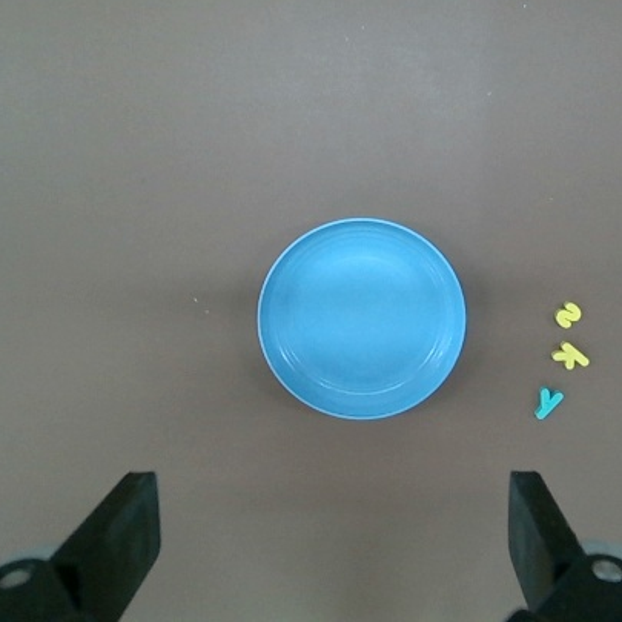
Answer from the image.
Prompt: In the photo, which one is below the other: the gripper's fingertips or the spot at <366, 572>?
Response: the spot at <366, 572>

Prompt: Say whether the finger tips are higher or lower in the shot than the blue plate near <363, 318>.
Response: lower

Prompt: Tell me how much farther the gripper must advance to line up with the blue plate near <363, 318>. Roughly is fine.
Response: ~42 centimetres

